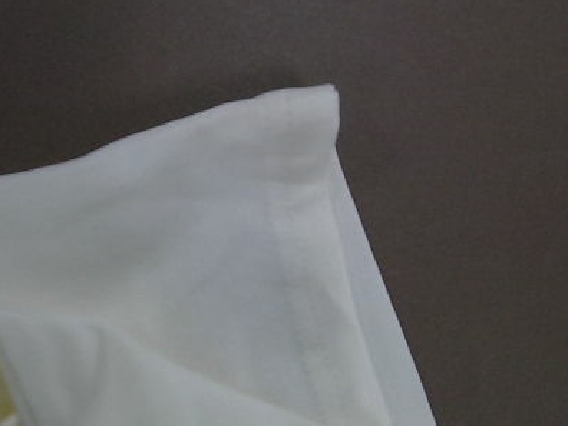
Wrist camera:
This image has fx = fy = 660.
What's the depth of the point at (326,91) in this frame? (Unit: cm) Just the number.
19.0
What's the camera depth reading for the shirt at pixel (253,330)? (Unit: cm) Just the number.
18.6
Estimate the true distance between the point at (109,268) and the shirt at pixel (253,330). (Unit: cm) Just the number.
4.4
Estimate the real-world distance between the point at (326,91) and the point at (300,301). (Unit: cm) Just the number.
6.0
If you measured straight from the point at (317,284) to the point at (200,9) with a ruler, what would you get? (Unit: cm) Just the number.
8.7
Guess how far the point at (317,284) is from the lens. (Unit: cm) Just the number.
19.1
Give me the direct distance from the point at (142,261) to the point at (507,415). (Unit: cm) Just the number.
12.2
